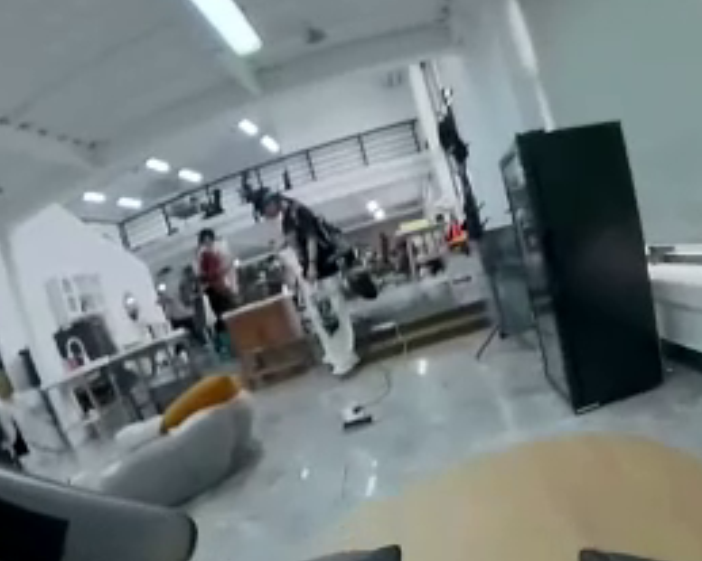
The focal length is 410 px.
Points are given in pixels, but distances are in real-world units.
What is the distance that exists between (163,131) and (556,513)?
4.537 m

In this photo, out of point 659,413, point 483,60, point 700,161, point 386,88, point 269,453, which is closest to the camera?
point 659,413

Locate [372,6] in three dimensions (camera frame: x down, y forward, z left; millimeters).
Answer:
(-2235, 3225, -55)

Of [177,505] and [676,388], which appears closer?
[676,388]

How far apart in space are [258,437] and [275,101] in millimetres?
3042

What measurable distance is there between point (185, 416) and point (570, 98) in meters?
2.689

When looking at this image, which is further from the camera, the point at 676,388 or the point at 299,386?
the point at 299,386

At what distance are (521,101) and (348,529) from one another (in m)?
2.958

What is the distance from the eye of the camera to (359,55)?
147.00 inches

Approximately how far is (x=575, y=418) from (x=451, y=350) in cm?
161.8

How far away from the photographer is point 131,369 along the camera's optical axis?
441.0 centimetres

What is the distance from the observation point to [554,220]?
4.149 feet

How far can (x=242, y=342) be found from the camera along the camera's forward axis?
391.6 centimetres

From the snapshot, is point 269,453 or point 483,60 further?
point 483,60

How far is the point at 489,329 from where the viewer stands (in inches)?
123.75

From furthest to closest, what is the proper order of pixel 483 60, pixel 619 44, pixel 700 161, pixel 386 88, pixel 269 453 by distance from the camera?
1. pixel 386 88
2. pixel 483 60
3. pixel 269 453
4. pixel 619 44
5. pixel 700 161

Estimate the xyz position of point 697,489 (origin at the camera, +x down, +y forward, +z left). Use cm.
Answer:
(18.6, 25.1, -30.8)

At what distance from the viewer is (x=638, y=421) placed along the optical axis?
1.073 m

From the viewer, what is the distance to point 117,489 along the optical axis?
171.8 cm

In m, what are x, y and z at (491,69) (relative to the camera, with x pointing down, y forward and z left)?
(-1.670, 2.963, -0.980)

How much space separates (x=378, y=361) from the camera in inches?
129.06

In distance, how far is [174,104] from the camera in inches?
156.39

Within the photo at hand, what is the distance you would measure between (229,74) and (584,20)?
3005 mm
